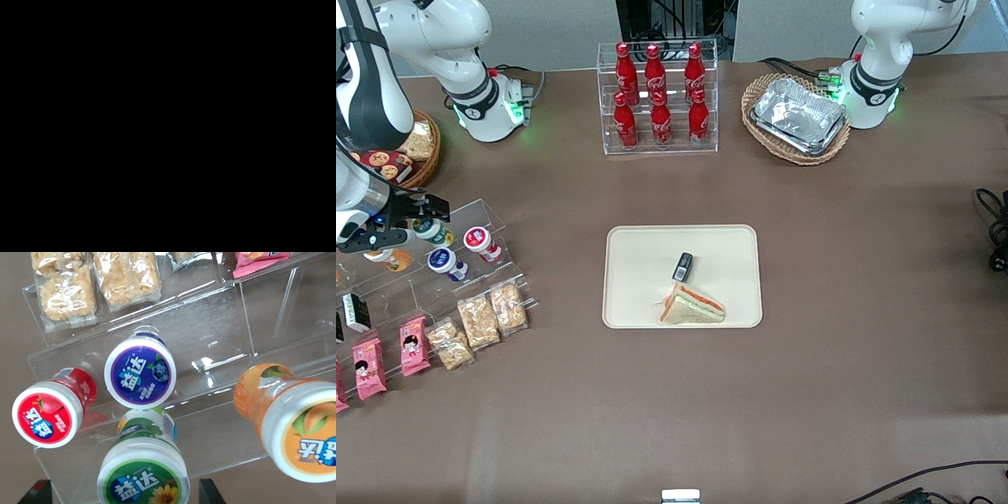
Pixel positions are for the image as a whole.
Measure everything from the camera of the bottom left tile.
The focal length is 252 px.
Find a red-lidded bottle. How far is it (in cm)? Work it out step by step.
Position in the image: (45, 416)
Opposite edges: (42, 382), (72, 437)
Size in pixels = sqrt((72 - 42)**2 + (437 - 382)**2) = 63 px
True size ~ 5.2 cm
Depth = focal length * true size / size in pixels = 252 * 5.2 / 63 = 20.8 cm
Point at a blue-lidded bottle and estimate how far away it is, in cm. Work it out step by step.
Position in the image: (140, 377)
Opposite edges: (137, 335), (143, 408)
Size in pixels = sqrt((143 - 137)**2 + (408 - 335)**2) = 73 px
True size ~ 5.6 cm
Depth = focal length * true size / size in pixels = 252 * 5.6 / 73 = 19.3 cm
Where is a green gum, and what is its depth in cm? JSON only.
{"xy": [142, 483], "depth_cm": 14.4}
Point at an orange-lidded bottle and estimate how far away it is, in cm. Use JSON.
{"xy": [310, 434], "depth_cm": 13.0}
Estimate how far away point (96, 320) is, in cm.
30.2
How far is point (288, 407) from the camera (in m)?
0.131
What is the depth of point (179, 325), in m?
0.335
